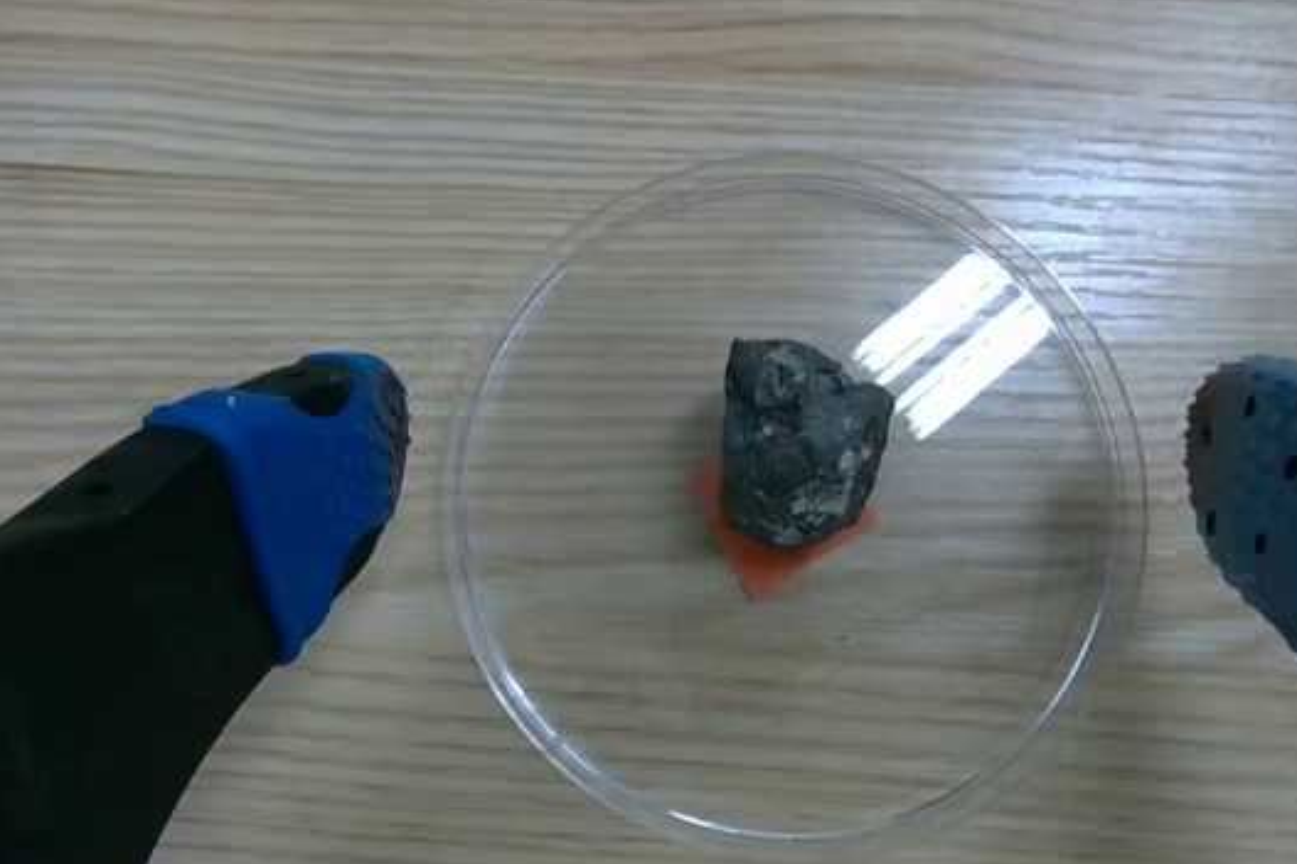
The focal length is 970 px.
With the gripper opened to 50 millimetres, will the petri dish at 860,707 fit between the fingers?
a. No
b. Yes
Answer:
a. No
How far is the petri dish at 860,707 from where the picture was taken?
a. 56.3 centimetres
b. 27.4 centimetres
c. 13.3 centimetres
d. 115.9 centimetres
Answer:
c. 13.3 centimetres
